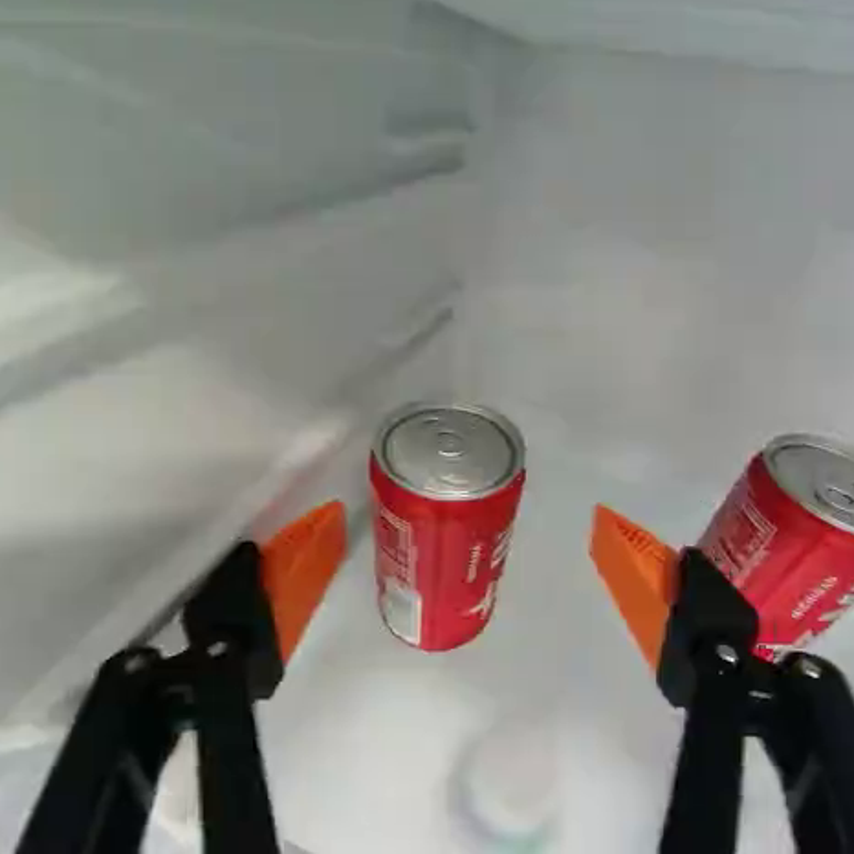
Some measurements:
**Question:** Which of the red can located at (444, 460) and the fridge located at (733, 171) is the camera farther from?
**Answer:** fridge

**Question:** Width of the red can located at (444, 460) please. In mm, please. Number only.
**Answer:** 50

